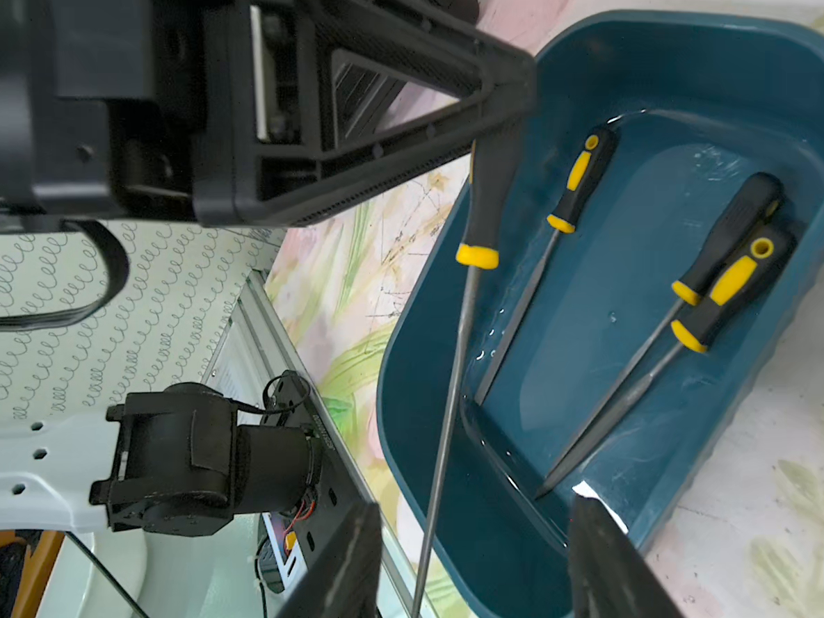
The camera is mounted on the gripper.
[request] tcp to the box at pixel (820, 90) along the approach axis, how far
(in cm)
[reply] About 11.5 centimeters
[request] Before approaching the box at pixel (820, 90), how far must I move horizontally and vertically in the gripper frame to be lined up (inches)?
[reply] Right: 4.9 inches; up: 2.5 inches
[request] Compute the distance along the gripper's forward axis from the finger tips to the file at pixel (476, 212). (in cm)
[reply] About 6.7 centimeters
